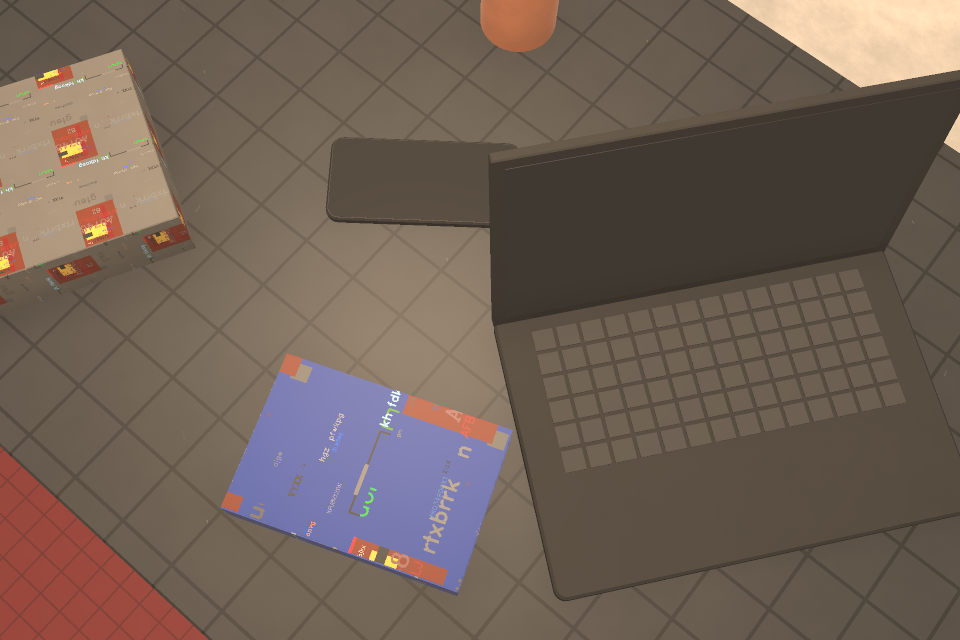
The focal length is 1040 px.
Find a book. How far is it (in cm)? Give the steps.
Pixel: (369, 473)
Endpoints: (253, 433), (485, 513)
Apparent size = √((485 - 253)² + (513 - 433)²) = 245 px
Actual size ≈ 17.5 cm
Depth = focal length · actual size / apparent size = 1040 · 17.5 / 245 = 74.3 cm
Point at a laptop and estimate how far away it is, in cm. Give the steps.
Pixel: (720, 334)
Endpoints: (505, 381), (905, 310)
Apparent size = √((905 - 505)² + (381 - 310)²) = 406 px
Actual size ≈ 31.6 cm
Depth = focal length · actual size / apparent size = 1040 · 31.6 / 406 = 80.9 cm
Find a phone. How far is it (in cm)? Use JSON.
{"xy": [410, 182], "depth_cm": 83.9}
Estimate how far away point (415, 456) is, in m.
0.742
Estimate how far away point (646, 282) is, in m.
0.786
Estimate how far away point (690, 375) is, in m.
0.783
